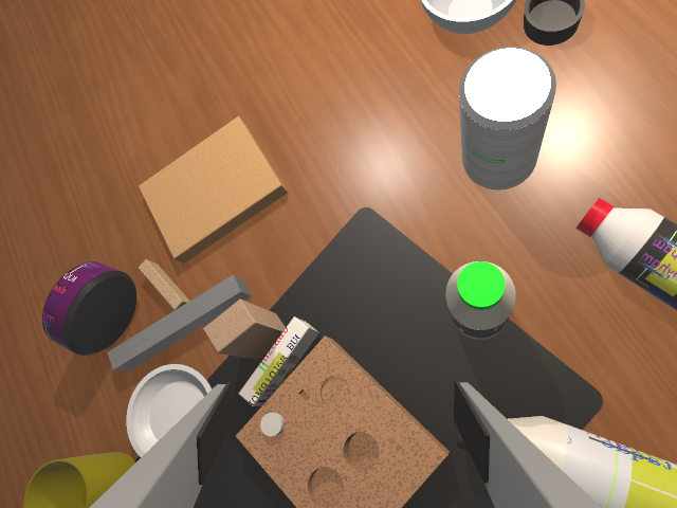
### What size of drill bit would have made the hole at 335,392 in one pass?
2.6 centimeters

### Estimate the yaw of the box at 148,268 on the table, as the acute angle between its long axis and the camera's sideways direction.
45°

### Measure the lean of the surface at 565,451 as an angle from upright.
66°

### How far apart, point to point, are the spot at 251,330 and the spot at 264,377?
5.3 centimeters

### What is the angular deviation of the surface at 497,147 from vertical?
0°

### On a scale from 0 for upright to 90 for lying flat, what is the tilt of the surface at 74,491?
1°

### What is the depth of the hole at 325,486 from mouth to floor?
1.2 centimeters

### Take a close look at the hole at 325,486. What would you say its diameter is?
3.0 centimeters

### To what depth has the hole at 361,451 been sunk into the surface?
2.1 centimeters

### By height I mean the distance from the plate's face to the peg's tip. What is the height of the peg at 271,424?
0.7 centimeters

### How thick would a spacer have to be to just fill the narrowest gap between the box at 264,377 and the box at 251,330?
0.5 centimeters

